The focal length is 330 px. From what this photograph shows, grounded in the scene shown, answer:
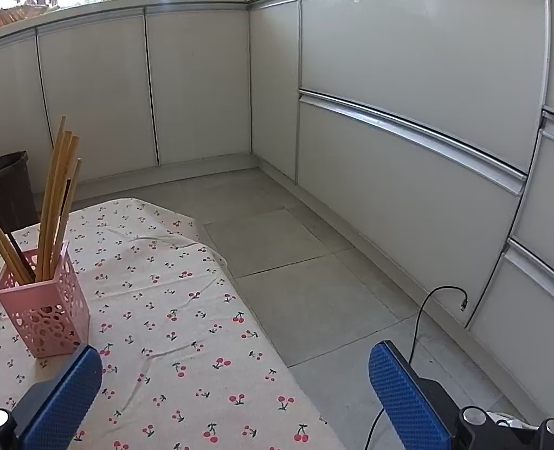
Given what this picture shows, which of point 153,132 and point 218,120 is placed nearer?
point 153,132

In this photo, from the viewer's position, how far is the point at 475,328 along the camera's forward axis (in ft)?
1.827

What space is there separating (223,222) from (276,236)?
7.43 inches

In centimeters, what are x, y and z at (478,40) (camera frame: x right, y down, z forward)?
(34.7, -31.4, 42.2)

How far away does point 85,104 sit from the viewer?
3.359 feet

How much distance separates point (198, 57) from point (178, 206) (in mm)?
583

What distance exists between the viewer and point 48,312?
0.843 ft

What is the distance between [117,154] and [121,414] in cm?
114.4

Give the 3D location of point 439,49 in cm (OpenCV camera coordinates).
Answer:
(30.8, -32.6, 50.4)

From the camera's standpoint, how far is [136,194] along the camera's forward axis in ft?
4.083

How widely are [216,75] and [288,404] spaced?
1225 mm

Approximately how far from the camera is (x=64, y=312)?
26.5cm

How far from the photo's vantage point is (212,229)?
3.404 feet

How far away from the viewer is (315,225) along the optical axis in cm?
107.9

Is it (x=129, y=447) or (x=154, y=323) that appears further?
(x=154, y=323)

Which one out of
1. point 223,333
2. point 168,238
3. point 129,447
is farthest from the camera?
point 168,238

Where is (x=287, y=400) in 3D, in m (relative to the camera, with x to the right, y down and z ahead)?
(0.012, 0.156, 0.271)

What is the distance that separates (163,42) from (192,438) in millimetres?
1238

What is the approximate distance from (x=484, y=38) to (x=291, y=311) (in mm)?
682

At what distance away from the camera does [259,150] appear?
53.69 inches

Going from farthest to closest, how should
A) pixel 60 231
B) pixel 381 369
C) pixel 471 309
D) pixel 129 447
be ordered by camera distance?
pixel 471 309 > pixel 60 231 > pixel 129 447 > pixel 381 369

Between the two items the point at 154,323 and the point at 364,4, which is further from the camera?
the point at 364,4

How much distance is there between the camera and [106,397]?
253 millimetres
